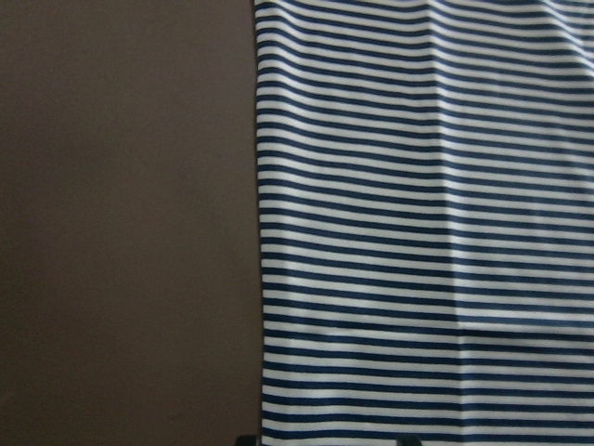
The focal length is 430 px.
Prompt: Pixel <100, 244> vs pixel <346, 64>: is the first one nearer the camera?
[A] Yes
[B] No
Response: [A] Yes

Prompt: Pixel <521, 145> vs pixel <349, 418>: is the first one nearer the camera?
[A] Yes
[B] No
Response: [B] No

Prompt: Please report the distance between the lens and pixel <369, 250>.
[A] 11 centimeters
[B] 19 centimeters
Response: [B] 19 centimeters

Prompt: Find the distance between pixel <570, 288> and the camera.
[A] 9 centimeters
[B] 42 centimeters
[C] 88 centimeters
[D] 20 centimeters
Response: [D] 20 centimeters

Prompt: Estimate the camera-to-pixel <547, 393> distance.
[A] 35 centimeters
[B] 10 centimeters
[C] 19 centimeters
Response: [C] 19 centimeters

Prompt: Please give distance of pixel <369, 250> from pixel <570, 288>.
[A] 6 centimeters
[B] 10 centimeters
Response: [B] 10 centimeters

